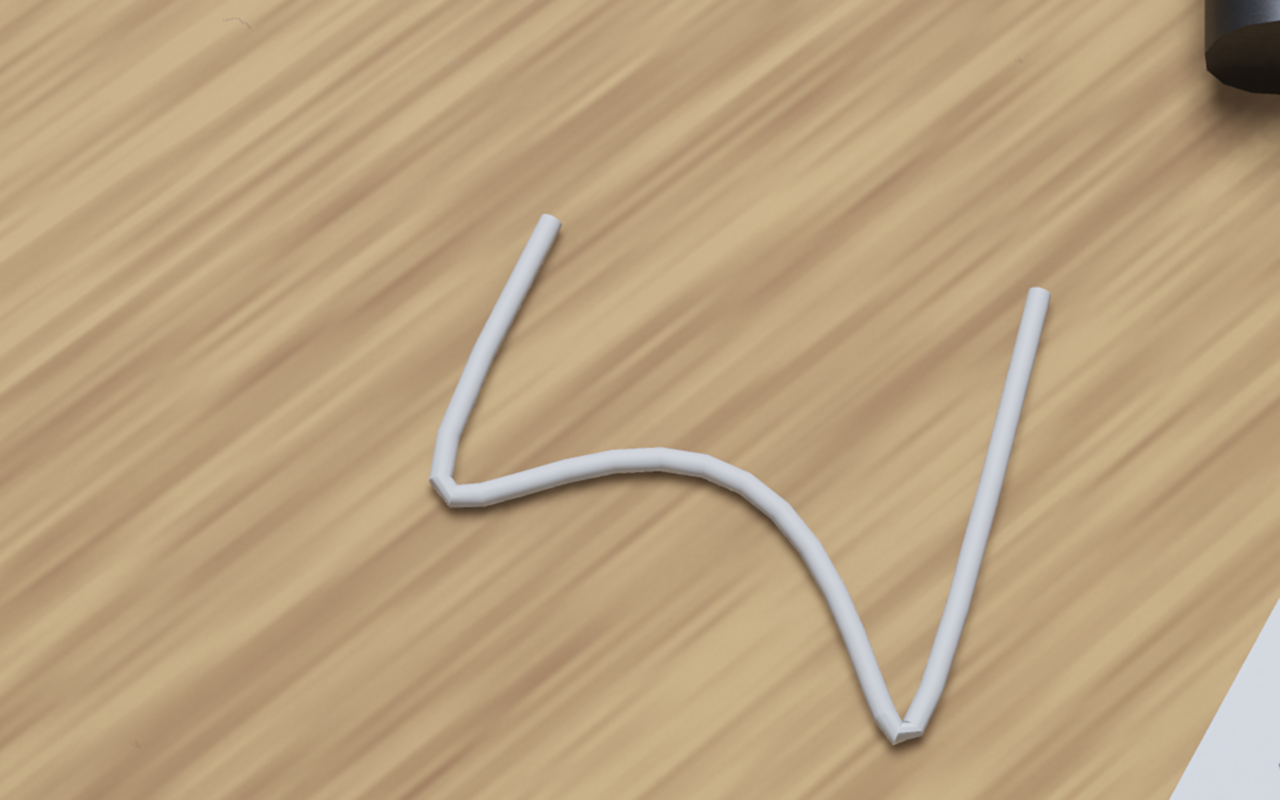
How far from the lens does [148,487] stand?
1.729ft

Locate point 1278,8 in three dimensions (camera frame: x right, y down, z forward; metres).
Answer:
(0.107, -0.066, 0.536)

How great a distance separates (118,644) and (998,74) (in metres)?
0.181

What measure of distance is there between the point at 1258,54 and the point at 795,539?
0.385 feet

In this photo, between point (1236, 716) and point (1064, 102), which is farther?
point (1064, 102)

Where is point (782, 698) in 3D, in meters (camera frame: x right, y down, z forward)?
(0.023, 0.048, 0.516)

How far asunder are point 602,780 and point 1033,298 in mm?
110

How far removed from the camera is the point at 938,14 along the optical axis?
22.20 inches

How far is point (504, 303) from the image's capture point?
1.761 feet

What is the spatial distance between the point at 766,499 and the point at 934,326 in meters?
0.044

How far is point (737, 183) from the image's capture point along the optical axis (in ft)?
1.806

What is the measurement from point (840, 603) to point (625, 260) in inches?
2.82

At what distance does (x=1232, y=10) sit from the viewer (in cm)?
54.1

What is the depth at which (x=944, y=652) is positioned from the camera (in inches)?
20.30

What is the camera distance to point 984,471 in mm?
528

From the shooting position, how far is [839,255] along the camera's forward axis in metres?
0.546

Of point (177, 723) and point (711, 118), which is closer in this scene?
point (177, 723)

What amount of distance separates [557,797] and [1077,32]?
16.6 centimetres

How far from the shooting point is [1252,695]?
0.518m

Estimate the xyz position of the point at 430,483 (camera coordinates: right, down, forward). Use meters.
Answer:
(-0.035, 0.014, 0.527)

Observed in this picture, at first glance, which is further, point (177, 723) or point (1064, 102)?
point (1064, 102)
